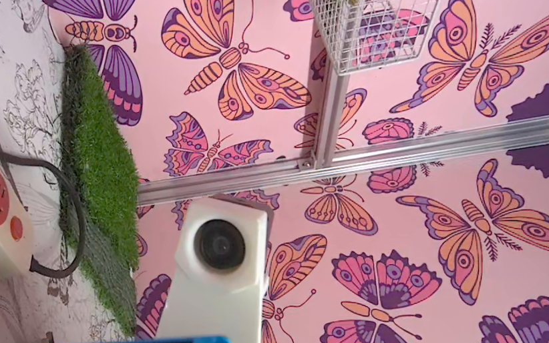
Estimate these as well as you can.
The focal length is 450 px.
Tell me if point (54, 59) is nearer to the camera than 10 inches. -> No.
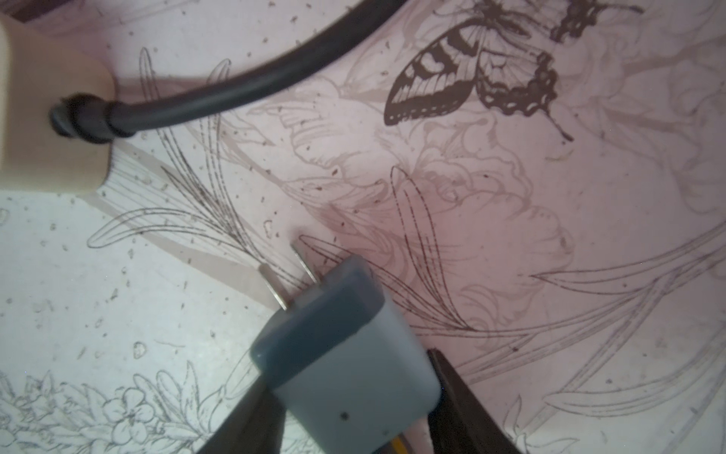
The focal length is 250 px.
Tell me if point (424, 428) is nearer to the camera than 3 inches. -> No.
